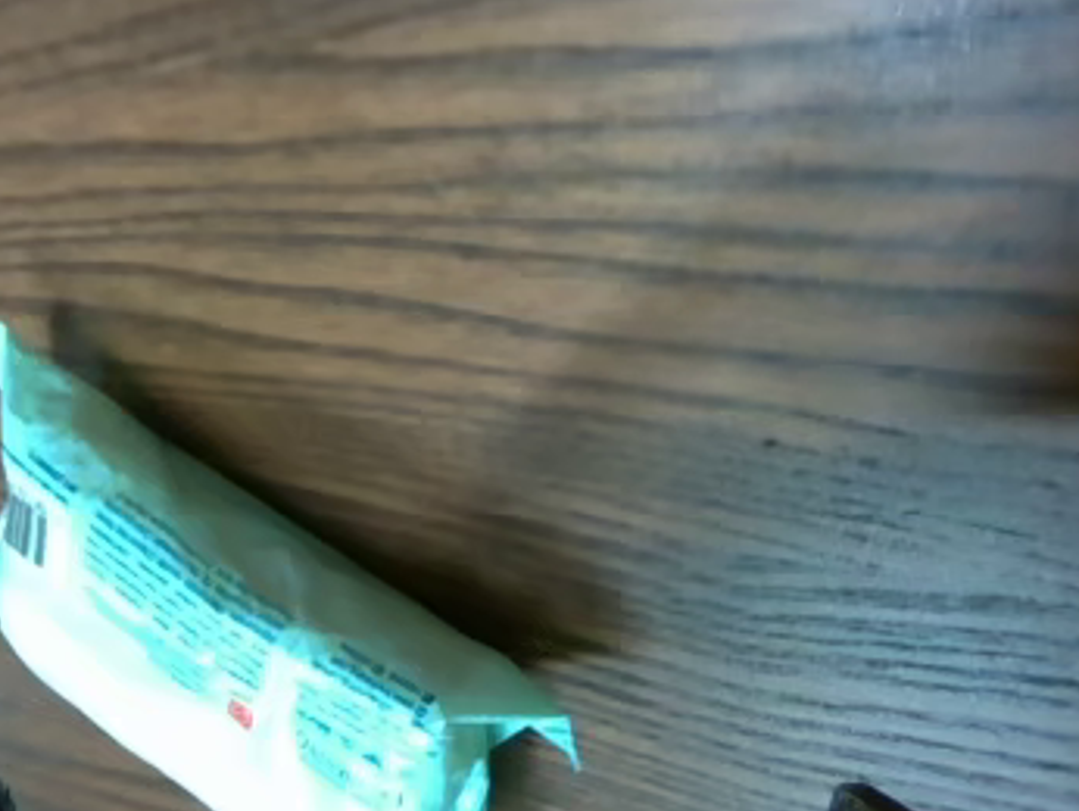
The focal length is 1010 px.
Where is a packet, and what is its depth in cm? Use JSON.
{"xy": [251, 662], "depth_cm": 15.8}
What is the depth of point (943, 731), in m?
0.135
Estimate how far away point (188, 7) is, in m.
0.152
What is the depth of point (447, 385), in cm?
15.6
